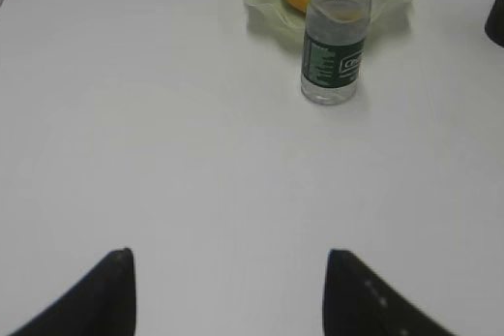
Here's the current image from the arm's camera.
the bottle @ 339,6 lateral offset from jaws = Right 10.3cm.
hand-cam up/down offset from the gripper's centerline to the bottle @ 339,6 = Up 4.5cm.
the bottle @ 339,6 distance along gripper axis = 34.4cm.
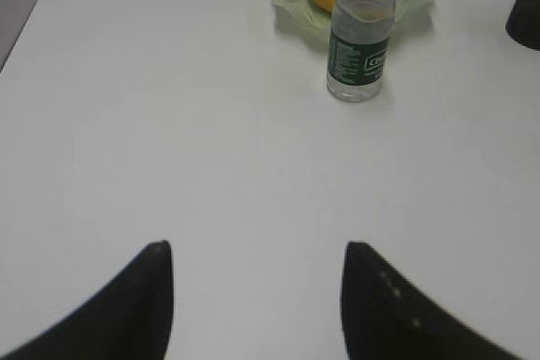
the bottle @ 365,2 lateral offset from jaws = Right 10.5cm.
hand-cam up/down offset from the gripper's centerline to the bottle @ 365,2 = Up 4.8cm.
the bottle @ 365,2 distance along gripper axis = 34.3cm.
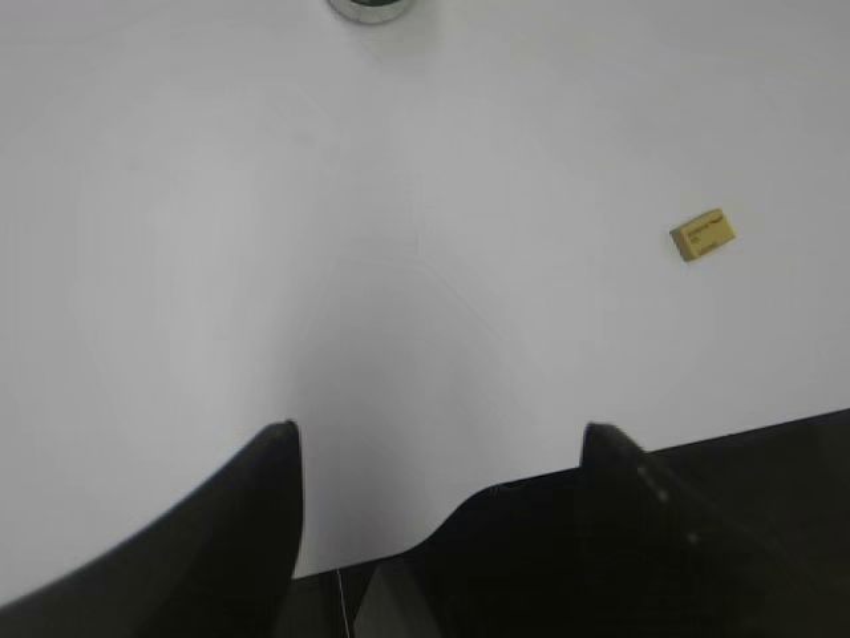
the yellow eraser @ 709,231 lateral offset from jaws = Right 16.8cm.
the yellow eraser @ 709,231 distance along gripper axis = 28.5cm.
